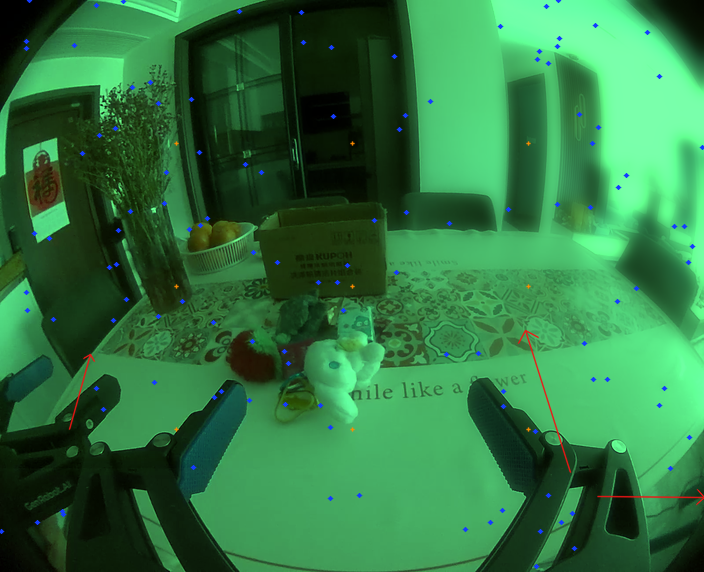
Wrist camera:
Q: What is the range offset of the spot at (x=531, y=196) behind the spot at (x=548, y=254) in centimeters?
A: 189.0 cm.
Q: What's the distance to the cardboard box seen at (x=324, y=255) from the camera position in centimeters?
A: 47.8 cm.
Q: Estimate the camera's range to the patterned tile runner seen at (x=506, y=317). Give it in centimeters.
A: 43.9 cm.
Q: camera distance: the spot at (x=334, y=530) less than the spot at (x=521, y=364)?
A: Yes.
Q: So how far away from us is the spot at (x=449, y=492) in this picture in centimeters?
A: 21.3 cm.
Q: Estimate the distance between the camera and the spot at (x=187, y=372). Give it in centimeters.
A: 37.2 cm.
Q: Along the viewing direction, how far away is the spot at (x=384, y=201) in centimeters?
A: 180.1 cm.
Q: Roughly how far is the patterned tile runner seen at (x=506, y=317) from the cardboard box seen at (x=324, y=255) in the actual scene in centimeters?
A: 35.1 cm.
